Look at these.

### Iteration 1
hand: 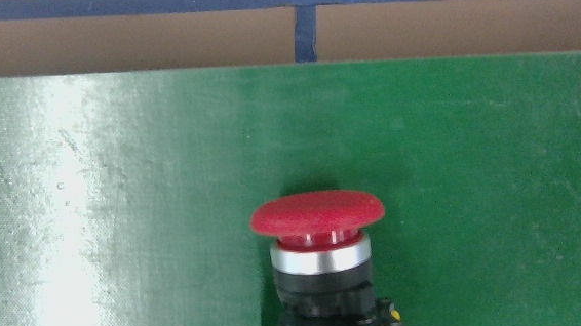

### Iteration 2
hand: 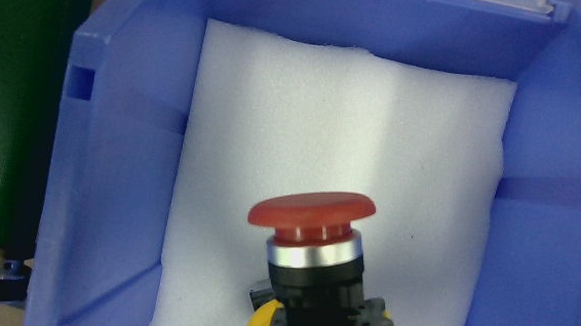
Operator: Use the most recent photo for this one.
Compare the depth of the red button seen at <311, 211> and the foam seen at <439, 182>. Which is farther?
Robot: Farther: the foam
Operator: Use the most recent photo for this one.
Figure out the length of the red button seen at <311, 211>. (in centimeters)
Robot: Estimated 3.8 cm.
